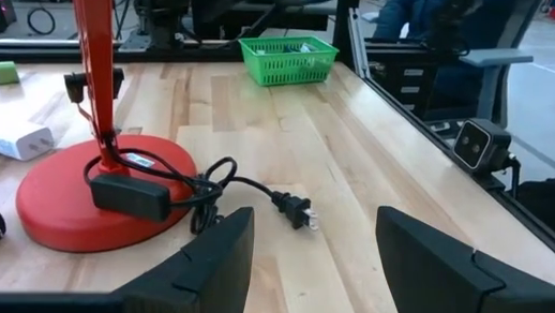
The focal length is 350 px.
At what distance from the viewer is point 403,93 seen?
0.784m

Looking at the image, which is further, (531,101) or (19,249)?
(531,101)

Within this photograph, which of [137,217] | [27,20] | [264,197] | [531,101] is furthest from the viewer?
[27,20]

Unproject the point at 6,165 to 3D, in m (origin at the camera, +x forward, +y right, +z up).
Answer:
(0.358, -0.275, -0.009)

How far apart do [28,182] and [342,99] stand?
0.420 m

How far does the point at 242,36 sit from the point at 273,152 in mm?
350

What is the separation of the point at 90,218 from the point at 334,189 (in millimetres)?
214

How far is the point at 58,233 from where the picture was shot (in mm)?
256

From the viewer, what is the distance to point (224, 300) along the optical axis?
7.2 cm

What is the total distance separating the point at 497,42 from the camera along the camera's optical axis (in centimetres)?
82.5

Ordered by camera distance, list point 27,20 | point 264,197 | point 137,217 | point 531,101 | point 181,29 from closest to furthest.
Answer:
point 137,217, point 264,197, point 181,29, point 531,101, point 27,20

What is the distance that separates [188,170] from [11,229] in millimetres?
144

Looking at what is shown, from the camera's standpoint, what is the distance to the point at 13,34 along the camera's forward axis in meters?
3.563

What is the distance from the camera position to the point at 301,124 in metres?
0.467

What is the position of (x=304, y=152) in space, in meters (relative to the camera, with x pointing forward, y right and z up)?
(0.403, 0.032, 0.004)

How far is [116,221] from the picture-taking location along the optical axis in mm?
261

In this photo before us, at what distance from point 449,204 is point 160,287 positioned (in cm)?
33.0

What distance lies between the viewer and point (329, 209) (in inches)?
12.49

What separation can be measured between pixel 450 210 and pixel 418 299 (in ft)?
0.905

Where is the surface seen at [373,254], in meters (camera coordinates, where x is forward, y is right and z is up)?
(0.272, 0.076, -0.078)

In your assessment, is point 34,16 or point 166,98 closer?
point 166,98

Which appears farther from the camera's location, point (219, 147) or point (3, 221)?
point (219, 147)

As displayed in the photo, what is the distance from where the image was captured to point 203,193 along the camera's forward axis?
0.292 meters
